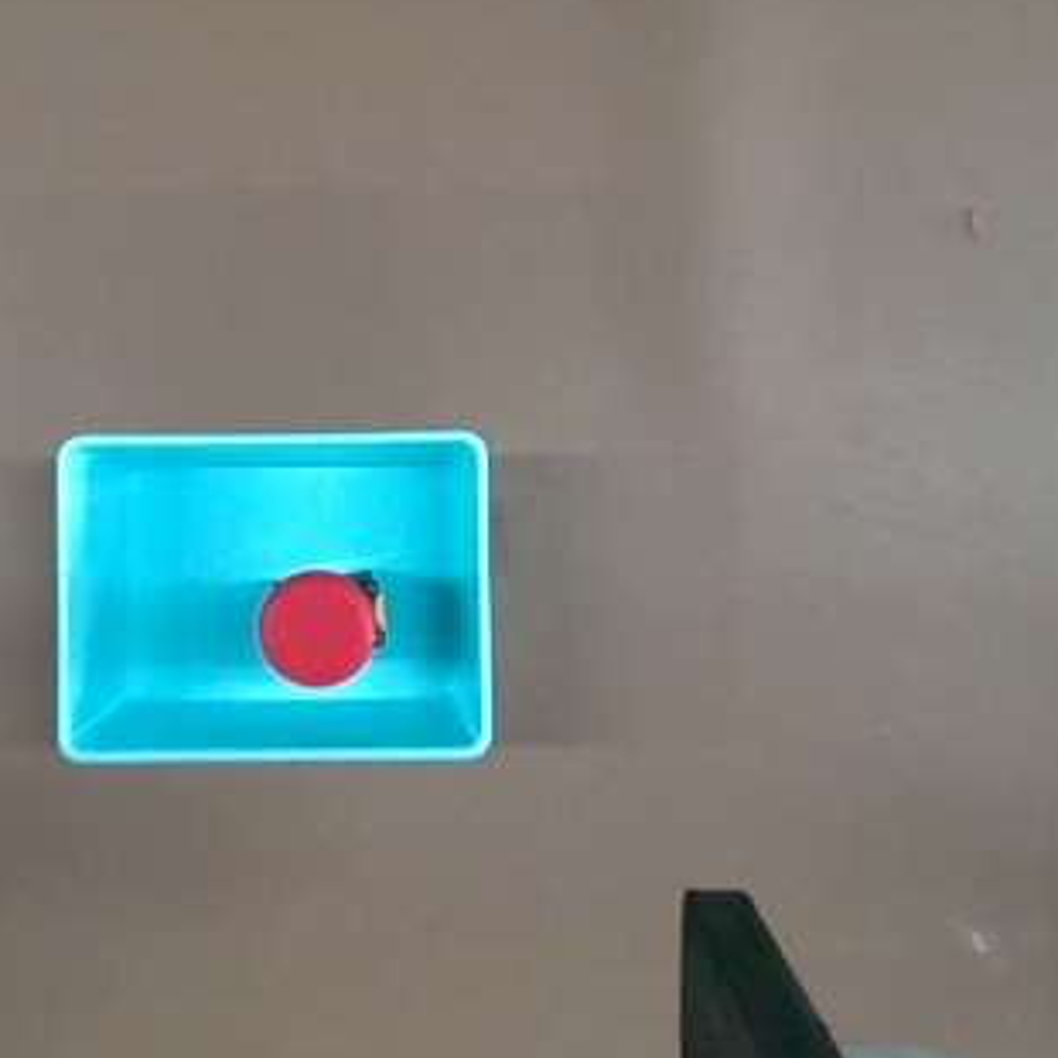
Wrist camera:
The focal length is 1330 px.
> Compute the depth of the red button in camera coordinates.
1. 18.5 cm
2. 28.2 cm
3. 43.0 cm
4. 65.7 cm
3
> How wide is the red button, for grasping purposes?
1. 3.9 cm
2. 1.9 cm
1
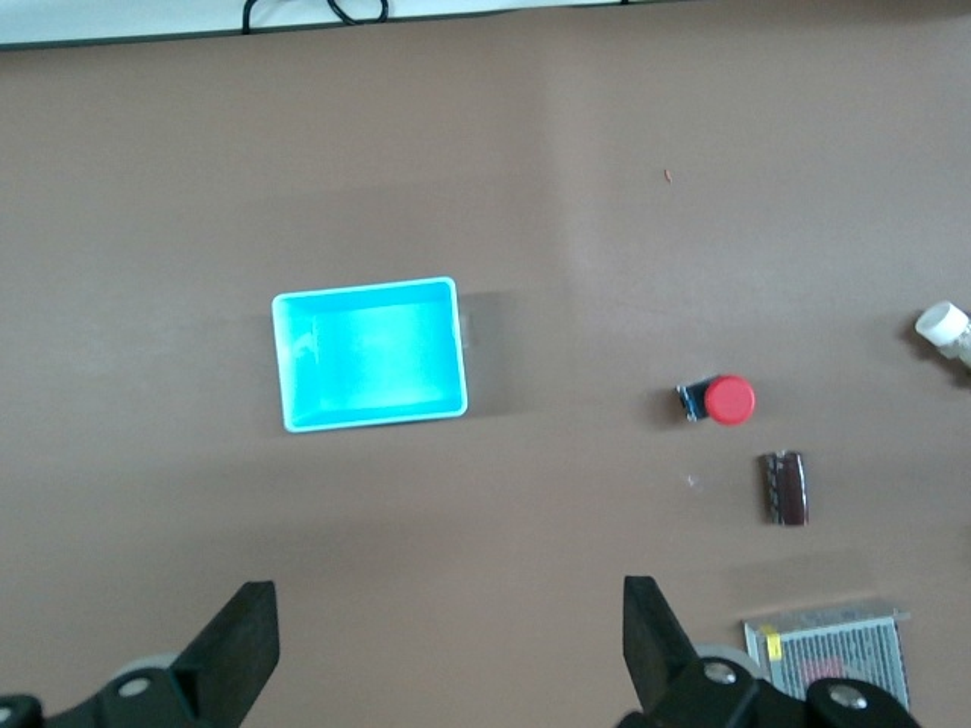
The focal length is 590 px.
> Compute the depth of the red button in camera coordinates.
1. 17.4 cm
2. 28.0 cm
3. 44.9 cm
3
